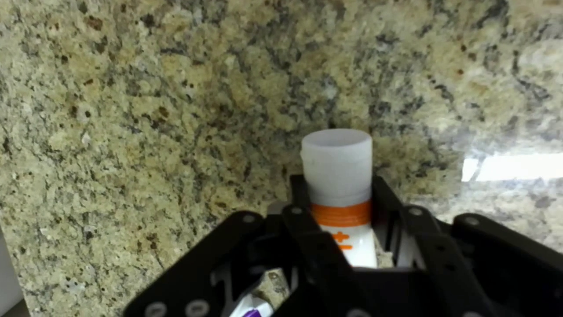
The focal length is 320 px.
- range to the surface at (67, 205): 0.243 m
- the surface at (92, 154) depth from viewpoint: 0.225 m
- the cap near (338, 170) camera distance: 0.146 m
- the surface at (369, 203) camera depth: 0.157 m
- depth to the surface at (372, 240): 0.162 m
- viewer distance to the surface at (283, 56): 0.176 m
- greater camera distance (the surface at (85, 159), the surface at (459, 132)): the surface at (85, 159)
